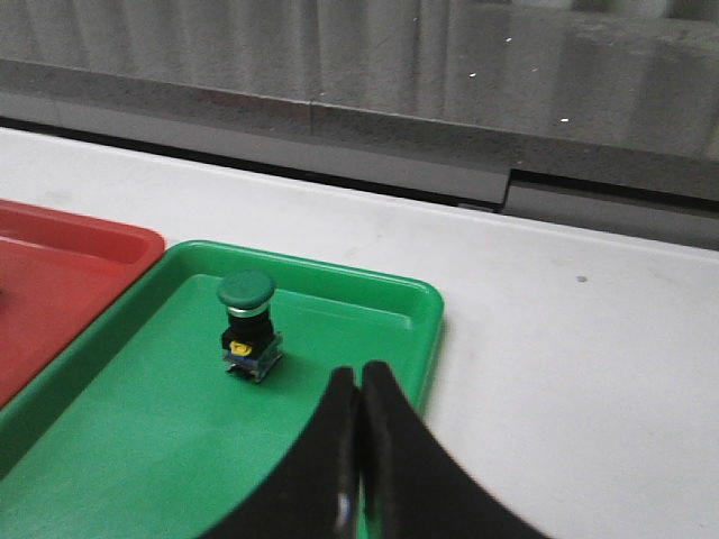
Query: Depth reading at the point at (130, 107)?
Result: about 67.6 cm
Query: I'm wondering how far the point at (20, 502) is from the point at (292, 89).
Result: about 47.0 cm
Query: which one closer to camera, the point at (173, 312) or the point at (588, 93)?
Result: the point at (173, 312)
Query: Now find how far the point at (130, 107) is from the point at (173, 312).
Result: about 33.7 cm
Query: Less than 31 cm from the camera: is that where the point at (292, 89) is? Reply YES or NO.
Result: NO
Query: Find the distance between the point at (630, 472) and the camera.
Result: about 35.2 cm
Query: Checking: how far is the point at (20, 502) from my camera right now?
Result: about 31.9 cm
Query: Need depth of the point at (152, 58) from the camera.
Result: about 70.4 cm
